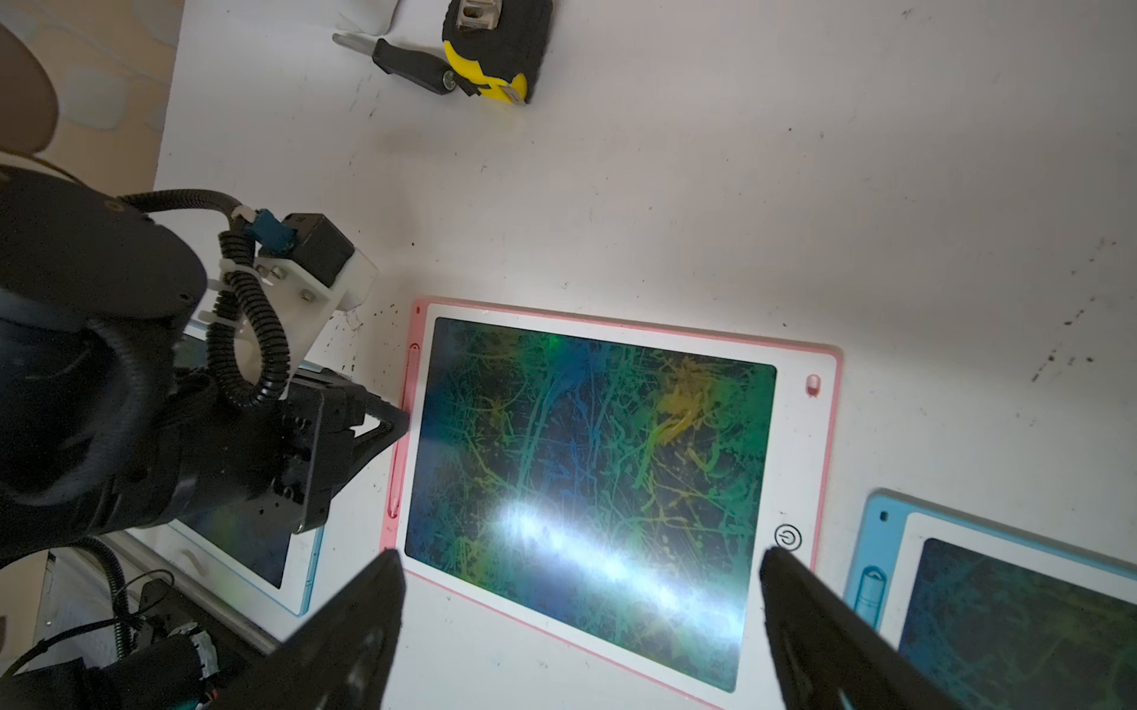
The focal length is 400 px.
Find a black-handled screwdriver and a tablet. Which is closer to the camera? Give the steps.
Black-handled screwdriver: pixel (412, 65), depth ≈ 29.7 cm
Tablet: pixel (610, 457), depth ≈ 24.5 cm
Depths: 24.5 < 29.7
Closer: tablet
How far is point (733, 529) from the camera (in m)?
0.220
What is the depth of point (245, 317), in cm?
19.6
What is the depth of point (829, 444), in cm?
20.8
